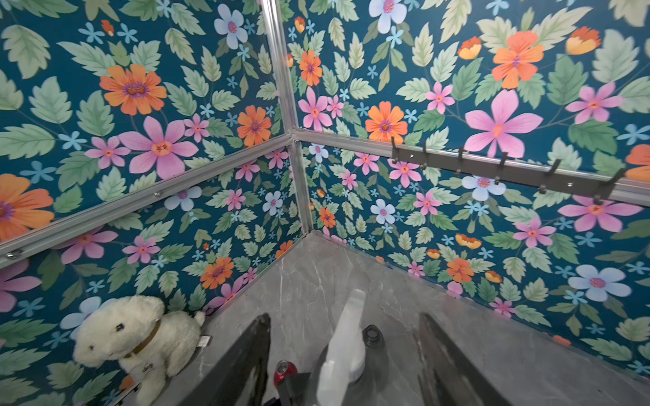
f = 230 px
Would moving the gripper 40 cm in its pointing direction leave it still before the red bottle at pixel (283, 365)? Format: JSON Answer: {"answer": false}
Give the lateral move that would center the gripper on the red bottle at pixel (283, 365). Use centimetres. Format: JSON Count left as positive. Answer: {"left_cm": 10.4}
